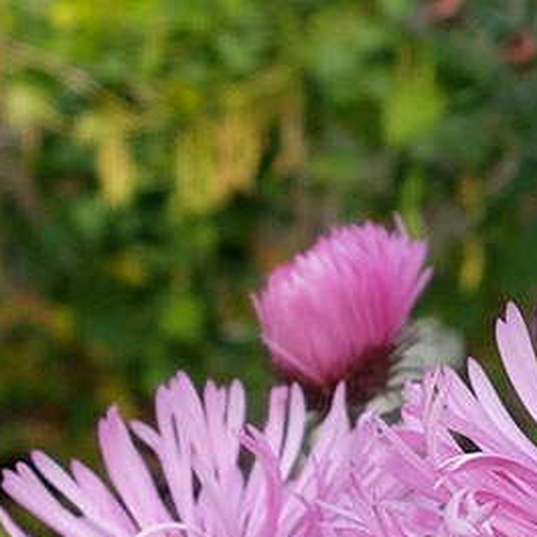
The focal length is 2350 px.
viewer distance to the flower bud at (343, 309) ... 18 cm
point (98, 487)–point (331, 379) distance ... 2 cm
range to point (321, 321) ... 18 cm
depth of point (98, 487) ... 18 cm
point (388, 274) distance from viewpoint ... 18 cm
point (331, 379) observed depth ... 18 cm
